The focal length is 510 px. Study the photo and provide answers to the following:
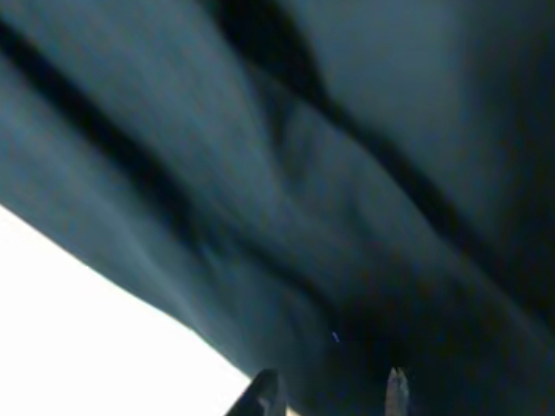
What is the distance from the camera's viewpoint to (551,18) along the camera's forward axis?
0.447 feet

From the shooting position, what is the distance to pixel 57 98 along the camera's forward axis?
140 mm

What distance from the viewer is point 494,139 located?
135mm

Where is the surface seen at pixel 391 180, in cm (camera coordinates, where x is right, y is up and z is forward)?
(3.1, 0.7, 13.6)

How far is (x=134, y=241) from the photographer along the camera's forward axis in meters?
0.136

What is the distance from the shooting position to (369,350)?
0.135 meters

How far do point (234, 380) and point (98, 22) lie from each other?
0.099m

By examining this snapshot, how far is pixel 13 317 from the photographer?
0.137 meters

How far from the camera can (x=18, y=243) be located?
138 mm

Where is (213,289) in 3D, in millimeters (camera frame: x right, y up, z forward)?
(-16, -21, 135)

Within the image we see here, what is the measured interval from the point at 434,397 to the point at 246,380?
2.00 inches

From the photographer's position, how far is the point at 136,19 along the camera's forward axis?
138mm

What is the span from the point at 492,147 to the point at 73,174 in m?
0.111

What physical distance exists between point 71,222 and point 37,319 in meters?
0.026

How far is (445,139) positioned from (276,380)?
0.268 feet

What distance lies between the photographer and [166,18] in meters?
0.137

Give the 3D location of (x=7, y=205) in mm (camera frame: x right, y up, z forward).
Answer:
(-68, 0, 139)

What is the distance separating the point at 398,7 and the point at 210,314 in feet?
0.316
